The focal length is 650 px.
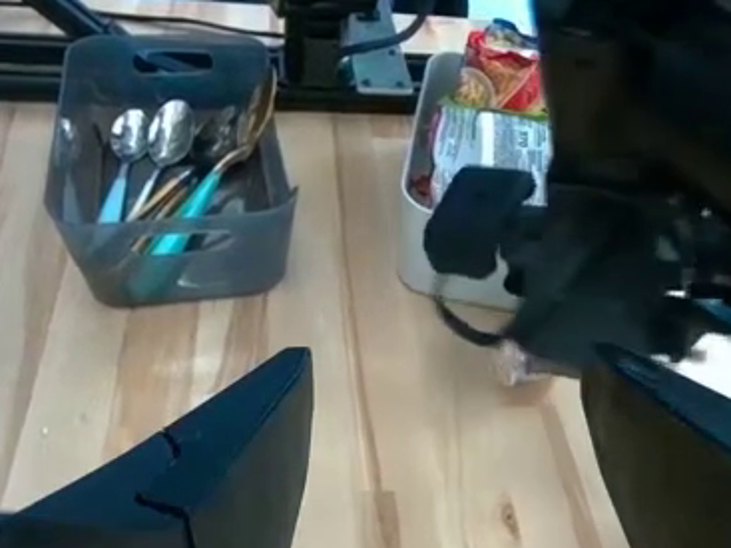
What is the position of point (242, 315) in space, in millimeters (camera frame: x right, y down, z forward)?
(-78, 27, 420)

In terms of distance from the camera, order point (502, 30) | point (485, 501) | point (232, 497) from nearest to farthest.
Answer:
point (232, 497) → point (485, 501) → point (502, 30)

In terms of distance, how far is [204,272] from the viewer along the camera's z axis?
39.9cm

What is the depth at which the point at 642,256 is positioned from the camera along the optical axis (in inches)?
8.82

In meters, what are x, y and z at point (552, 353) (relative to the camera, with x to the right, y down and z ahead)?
(0.068, 0.029, 0.231)

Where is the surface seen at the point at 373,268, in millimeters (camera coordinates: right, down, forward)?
(6, -4, 459)

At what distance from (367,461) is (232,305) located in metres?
0.136

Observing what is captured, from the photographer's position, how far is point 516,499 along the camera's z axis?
0.355m

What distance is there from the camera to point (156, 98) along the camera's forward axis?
51.1 cm

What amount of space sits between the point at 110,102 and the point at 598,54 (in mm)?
410

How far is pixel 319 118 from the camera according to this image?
568 mm

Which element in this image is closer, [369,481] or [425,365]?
[369,481]

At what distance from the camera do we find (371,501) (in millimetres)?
347

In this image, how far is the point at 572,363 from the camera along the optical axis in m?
0.229

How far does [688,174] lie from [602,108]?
4.3 cm

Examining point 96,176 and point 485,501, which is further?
point 96,176

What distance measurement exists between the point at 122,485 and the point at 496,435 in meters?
0.341

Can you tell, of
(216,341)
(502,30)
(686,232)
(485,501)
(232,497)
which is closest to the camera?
(232,497)

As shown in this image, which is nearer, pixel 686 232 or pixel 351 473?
pixel 686 232

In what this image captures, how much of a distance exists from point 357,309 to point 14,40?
386mm

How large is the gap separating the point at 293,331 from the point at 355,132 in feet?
0.713

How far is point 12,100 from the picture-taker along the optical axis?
0.539 metres

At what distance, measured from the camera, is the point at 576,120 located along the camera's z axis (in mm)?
217
